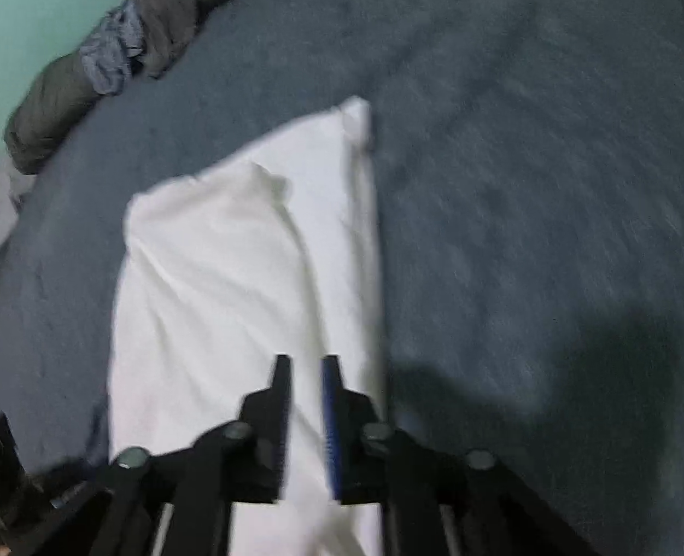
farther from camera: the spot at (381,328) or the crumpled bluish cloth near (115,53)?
Probably the crumpled bluish cloth near (115,53).
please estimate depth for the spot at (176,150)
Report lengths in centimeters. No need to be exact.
Roughly 36 centimeters from the viewpoint.
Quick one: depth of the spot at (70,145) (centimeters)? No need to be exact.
69 centimeters.
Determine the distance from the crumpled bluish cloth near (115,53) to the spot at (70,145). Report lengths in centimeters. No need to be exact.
Looks like 33 centimeters.
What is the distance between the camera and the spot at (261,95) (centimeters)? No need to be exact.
I'd estimate 32 centimeters.
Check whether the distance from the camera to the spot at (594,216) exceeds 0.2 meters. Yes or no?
No.
